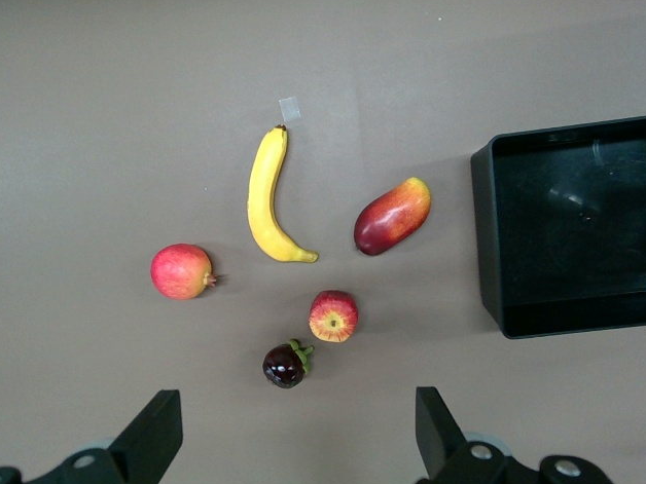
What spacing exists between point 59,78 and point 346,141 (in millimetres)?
408

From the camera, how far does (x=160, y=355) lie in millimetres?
609

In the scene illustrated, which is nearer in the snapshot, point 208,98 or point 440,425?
point 440,425

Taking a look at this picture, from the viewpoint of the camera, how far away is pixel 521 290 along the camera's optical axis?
564 mm

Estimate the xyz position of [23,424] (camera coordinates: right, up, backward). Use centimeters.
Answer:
(-48.4, -29.6, -64.0)

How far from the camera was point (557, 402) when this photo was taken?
588 mm

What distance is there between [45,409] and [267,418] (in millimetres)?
359

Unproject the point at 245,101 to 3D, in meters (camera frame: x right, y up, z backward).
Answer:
(-0.106, 0.192, -0.546)

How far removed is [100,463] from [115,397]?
24.33 inches

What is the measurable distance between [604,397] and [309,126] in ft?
1.93

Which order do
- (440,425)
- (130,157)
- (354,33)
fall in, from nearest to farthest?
(440,425)
(354,33)
(130,157)

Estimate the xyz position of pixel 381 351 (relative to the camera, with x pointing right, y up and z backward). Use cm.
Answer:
(8.7, -16.4, -59.0)

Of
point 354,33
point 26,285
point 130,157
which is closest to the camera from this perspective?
point 354,33

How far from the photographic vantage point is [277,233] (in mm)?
544

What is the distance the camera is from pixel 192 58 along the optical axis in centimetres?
54.1

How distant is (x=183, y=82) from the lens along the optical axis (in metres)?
0.55

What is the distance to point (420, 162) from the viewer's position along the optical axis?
0.55 metres

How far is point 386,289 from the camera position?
1.889 feet

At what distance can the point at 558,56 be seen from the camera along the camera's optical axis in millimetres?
517

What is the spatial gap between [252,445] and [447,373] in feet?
1.07

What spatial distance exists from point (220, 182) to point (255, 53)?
0.18 m

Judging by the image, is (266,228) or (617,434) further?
(617,434)

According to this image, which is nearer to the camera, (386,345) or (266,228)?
(266,228)
